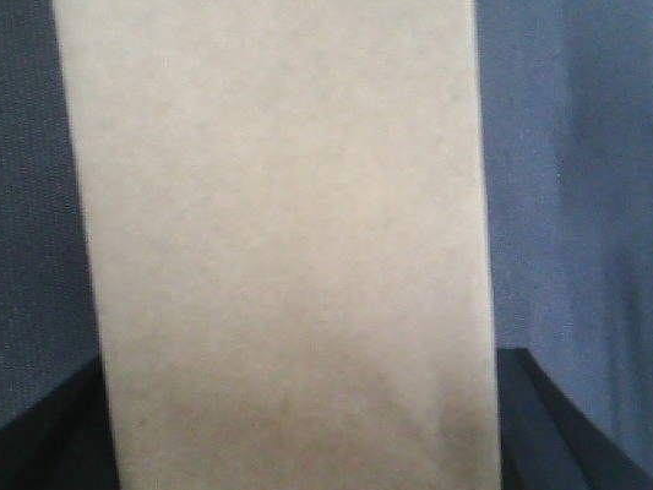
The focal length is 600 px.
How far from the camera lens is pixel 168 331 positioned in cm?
7.5

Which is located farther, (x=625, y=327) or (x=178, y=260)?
(x=625, y=327)

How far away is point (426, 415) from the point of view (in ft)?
0.251

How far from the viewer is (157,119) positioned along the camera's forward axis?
7.3 centimetres

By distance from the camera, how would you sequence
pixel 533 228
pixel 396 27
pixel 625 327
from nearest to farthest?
pixel 396 27 → pixel 533 228 → pixel 625 327

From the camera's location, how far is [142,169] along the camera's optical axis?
0.074 m

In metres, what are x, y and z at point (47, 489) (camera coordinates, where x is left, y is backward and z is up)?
(0.033, -0.072, -0.029)

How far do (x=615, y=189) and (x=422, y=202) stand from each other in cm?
43.1

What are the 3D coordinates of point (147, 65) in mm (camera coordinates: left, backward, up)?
(22, -72, 22)

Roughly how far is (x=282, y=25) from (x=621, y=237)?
1.470 ft

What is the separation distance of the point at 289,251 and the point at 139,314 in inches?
0.80

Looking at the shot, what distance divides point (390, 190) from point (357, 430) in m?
0.030

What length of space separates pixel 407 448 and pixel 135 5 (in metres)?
0.063

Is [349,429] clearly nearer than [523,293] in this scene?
Yes

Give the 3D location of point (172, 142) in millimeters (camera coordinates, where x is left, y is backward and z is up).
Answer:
(19, -73, 13)

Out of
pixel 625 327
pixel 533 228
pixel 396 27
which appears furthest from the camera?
pixel 625 327

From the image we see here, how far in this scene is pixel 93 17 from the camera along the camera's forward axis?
71 mm

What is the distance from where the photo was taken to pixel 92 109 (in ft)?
0.239

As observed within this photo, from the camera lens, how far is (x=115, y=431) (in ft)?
0.255

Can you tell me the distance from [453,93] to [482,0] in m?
0.358

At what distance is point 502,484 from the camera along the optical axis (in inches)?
3.04

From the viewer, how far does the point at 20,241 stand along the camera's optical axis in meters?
0.219
